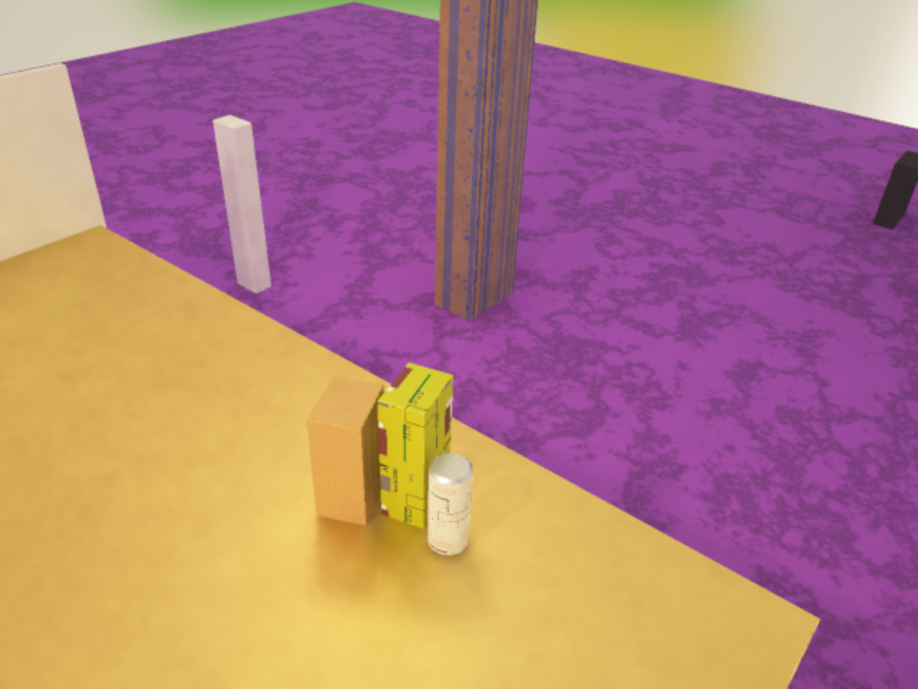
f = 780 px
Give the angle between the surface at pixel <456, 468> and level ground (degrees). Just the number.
0
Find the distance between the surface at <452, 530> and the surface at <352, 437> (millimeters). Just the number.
170
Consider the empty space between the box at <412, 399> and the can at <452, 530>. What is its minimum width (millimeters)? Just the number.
11
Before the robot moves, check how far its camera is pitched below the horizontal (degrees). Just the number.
35
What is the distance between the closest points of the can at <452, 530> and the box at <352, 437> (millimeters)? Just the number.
85
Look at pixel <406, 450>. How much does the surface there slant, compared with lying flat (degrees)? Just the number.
90
